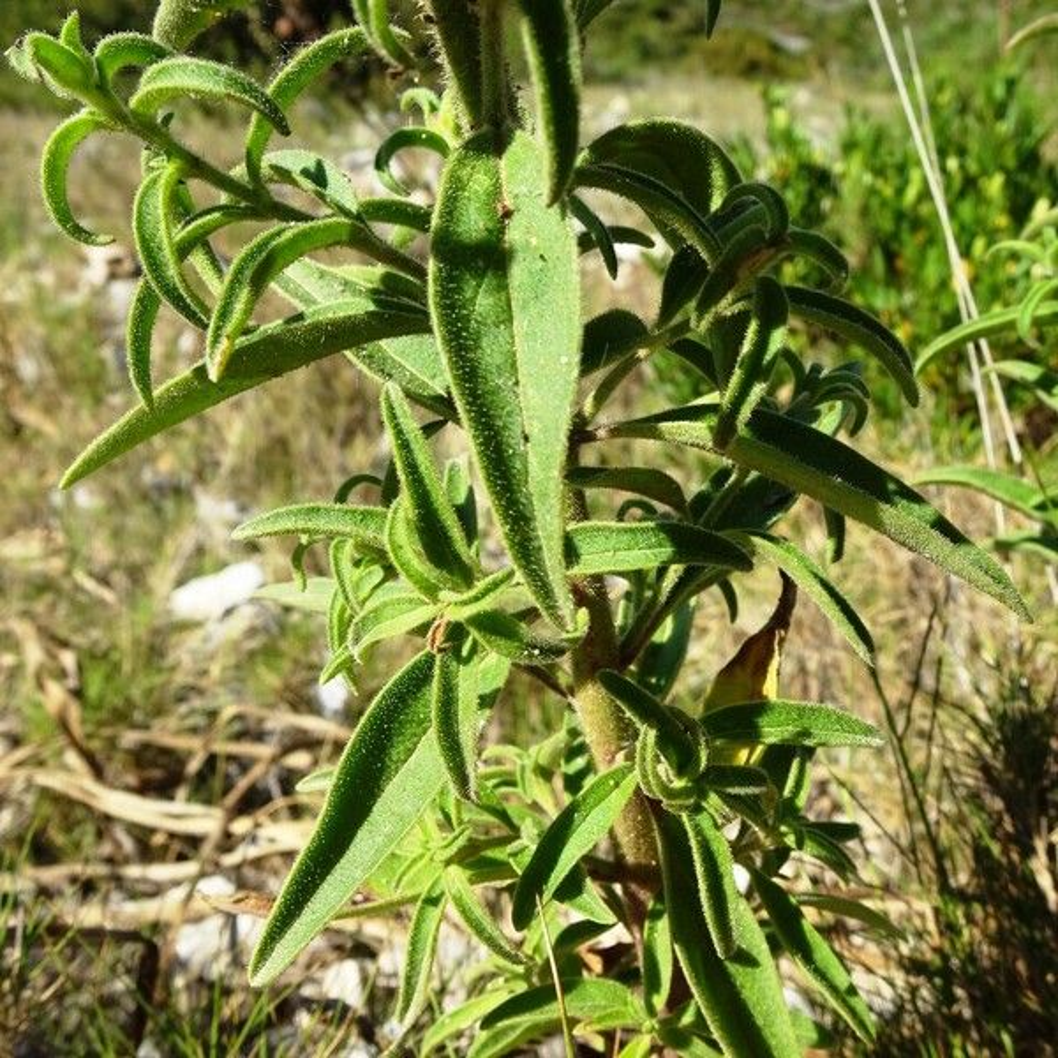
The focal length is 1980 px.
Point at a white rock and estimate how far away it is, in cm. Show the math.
Position in the image: (216, 593)
Opposite edges: (170, 612), (263, 572)
Span in the image = sqrt((263 - 170)^2 + (612 - 572)^2) = 101 px
Physical span: about 5.0 cm
Distance = focal length * physical span / span in the image = 1980 * 5.0 / 101 = 98.0 cm
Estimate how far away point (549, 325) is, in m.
0.44
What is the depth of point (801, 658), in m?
0.79
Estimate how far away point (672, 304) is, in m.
0.50
